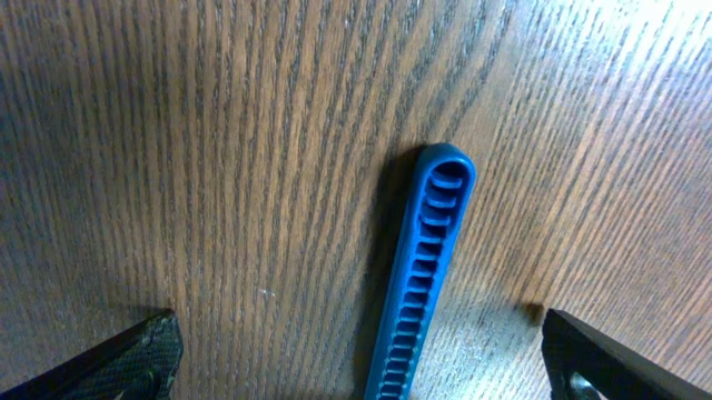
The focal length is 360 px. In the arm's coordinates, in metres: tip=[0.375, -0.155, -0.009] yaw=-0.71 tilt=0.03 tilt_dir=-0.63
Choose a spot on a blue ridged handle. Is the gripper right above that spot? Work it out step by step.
Blue ridged handle: pixel (423, 267)
Spot straight below the gripper: (351, 322)
Offset right in the image ≈ 0.016 m
Offset up in the image ≈ 0.024 m
Image right, in the arm's axes = (cos(yaw), sin(yaw)) = (cos(-0.71), sin(-0.71)) = (0.758, -0.652)
Image up, in the arm's axes = (-sin(yaw), cos(yaw)) = (0.652, 0.758)
Move = offset right × image right + offset up × image up = 0.016 × (0.758, -0.652) + 0.024 × (0.652, 0.758) = (0.028, 0.008) m
New position = tip + move = (0.375, -0.155) + (0.028, 0.008) = (0.403, -0.147) m
Distance to move = √(0.028² + 0.008²) = 0.029 m
Lined up (within 0.02 m)? 0.029 ≥ 0.02, so no
